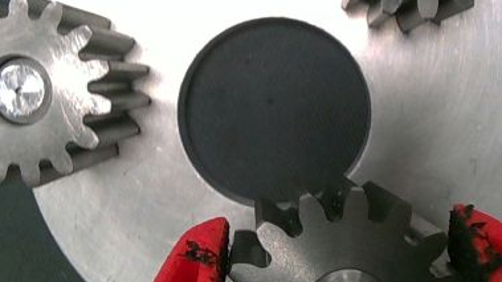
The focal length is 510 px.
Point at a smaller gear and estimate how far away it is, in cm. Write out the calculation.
Position in the image: (37, 93)
Edge pixels: (9, 172), (60, 4)
Span in the image = √((60 - 9)² + (172 - 4)²) = 176 px
Real span ≈ 3.8 cm
Depth = focal length · real span / span in the image = 510 · 3.8 / 176 = 11.0 cm
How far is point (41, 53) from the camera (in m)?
0.107
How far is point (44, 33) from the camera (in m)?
0.107
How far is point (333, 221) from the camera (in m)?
0.086
